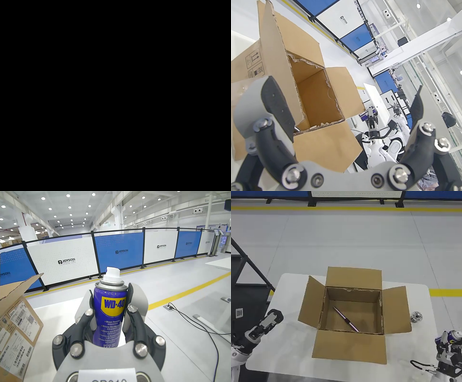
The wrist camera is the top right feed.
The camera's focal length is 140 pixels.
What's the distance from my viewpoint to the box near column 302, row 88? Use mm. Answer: 568 mm
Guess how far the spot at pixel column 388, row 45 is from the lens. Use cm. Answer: 645.9 cm
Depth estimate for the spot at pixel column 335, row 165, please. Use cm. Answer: 35.1 cm
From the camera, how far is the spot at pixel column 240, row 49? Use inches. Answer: 17.8 in
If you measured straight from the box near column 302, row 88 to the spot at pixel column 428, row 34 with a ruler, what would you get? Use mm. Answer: 6105 mm
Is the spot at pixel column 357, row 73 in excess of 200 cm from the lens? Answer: yep
